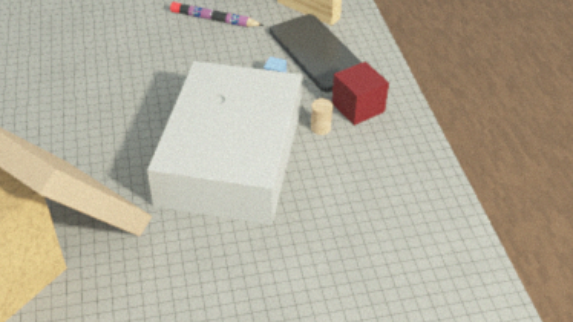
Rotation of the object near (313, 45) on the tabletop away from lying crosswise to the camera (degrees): 61
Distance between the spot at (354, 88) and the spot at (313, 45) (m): 0.136
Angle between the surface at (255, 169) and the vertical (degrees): 90
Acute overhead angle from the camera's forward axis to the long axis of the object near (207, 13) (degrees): 73
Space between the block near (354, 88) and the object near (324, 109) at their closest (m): 0.023
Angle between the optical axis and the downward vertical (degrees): 44
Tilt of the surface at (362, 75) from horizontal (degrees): 0
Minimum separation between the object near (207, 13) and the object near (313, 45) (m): 0.009
